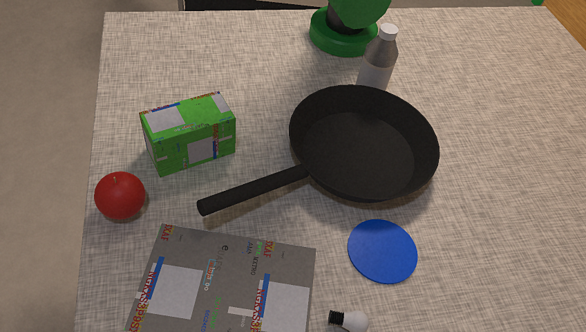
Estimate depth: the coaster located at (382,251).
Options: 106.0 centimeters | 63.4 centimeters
63.4 centimeters

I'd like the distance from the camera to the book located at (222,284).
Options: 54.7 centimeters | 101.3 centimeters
54.7 centimeters

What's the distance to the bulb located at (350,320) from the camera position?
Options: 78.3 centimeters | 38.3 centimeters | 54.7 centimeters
54.7 centimeters

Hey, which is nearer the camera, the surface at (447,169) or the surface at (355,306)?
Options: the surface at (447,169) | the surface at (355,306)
the surface at (355,306)

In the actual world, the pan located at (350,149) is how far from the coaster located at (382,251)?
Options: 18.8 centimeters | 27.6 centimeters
18.8 centimeters

